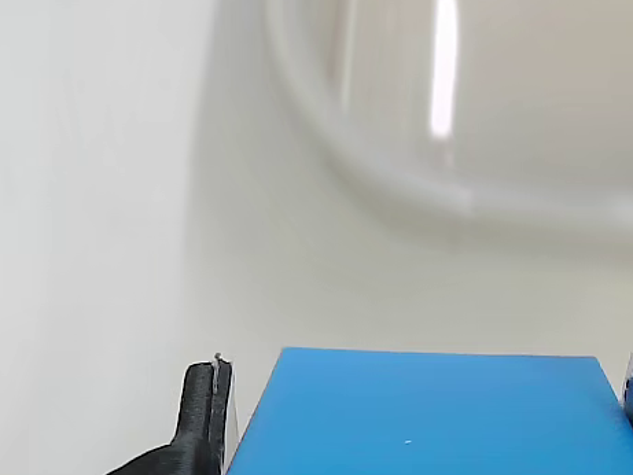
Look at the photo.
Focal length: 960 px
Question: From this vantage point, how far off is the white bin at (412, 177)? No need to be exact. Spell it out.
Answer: Thirty-two centimetres.

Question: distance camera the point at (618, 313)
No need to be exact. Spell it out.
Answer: Thirty-one centimetres.

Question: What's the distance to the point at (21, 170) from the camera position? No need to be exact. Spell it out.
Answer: Thirty-one centimetres.

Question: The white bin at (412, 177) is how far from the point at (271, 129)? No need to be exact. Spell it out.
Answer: Five centimetres.

